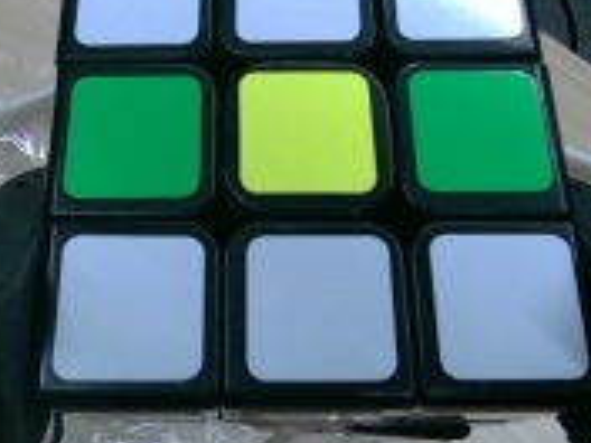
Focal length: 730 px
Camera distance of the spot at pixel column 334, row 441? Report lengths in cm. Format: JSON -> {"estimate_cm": 33.0}
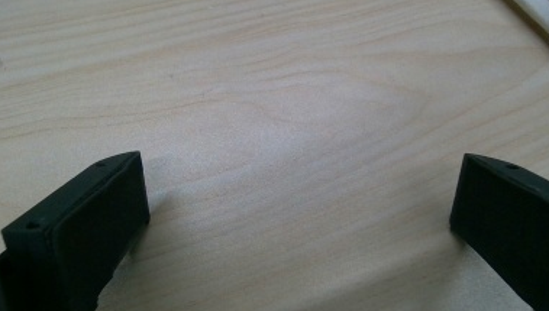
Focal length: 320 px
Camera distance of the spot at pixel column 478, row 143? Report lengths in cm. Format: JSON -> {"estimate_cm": 11.2}
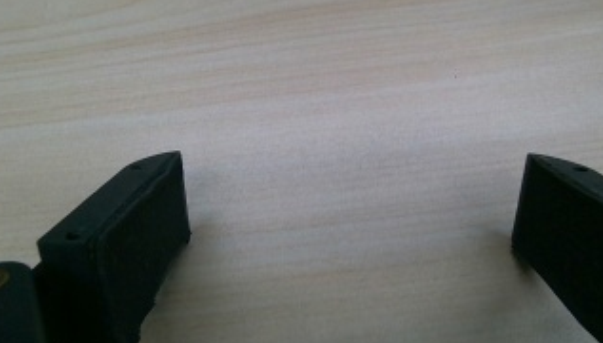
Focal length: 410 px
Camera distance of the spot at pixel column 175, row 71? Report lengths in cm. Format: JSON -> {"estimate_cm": 13.3}
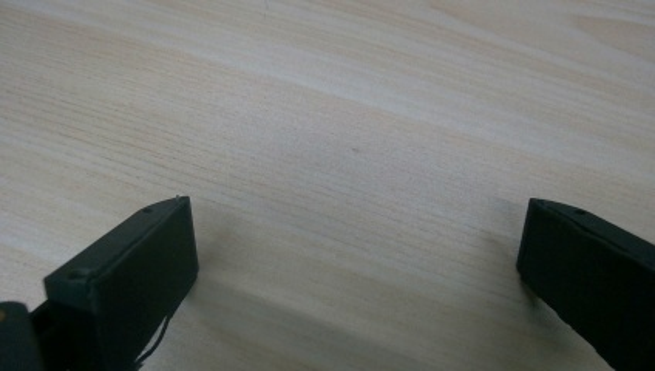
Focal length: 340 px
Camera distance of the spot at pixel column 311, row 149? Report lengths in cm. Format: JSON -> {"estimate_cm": 11.1}
